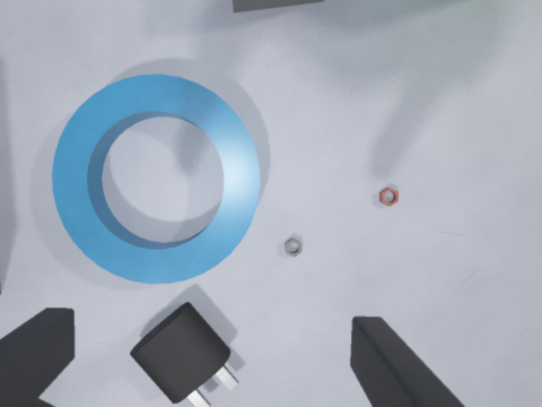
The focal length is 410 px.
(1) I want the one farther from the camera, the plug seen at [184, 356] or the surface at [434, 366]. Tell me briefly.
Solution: The more distant is the surface at [434, 366].
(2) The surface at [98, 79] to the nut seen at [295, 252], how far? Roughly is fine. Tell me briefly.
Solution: 16 centimeters
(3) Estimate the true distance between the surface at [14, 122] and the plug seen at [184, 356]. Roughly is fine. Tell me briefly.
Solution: Around 17 centimeters.
